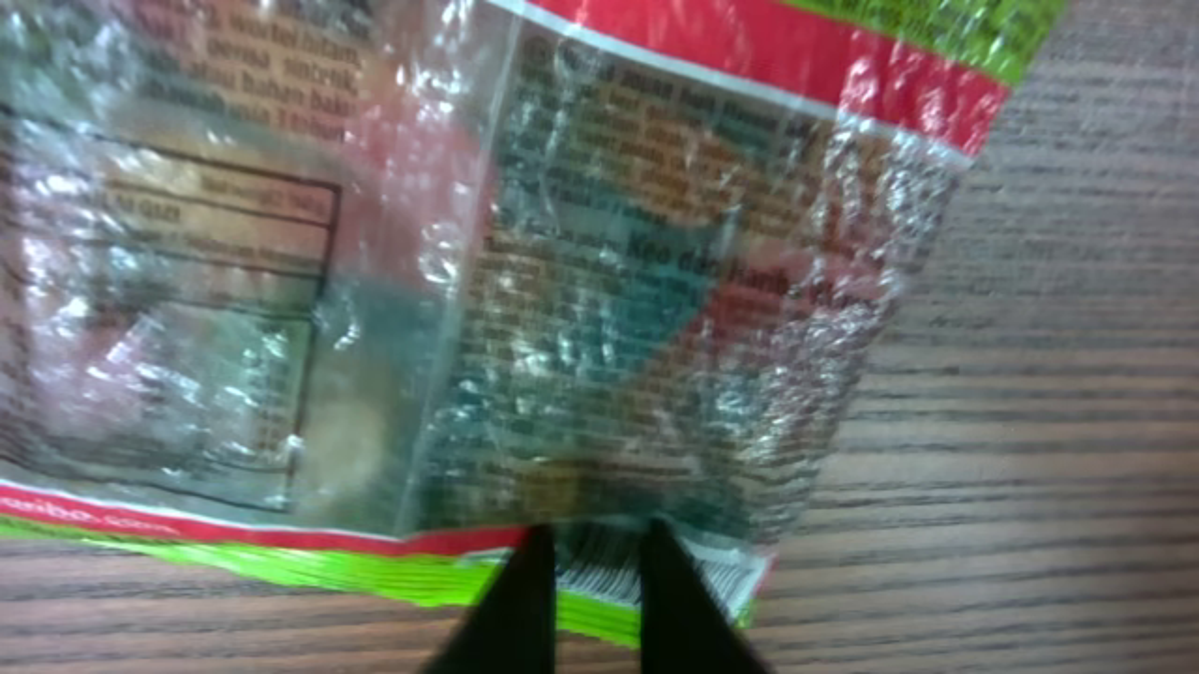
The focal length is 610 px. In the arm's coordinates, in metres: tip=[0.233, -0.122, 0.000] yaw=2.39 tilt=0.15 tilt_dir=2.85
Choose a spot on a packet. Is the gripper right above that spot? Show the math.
Packet: at (459, 259)
Where the gripper would land: (590, 534)
Offset right in the picture: about -0.017 m
Offset up in the picture: about 0.046 m
Picture right, in the arm's axes = (cos(yaw), sin(yaw)) = (cos(2.39), sin(2.39)) = (-0.731, 0.683)
Picture up, in the arm's axes = (-sin(yaw), cos(yaw)) = (-0.683, -0.731)
Move = offset right * picture right + offset up * picture up = -0.017 * (-0.731, 0.683) + 0.046 * (-0.683, -0.731) = (-0.019, -0.045) m
New position = tip + move = (0.233, -0.122) + (-0.019, -0.045) = (0.214, -0.167) m
Length of the move = sqrt((-0.019)^2 + (-0.045)^2) = 0.049 m
Lined up (within 0.02 m)? 0.049 >= 0.02, so no
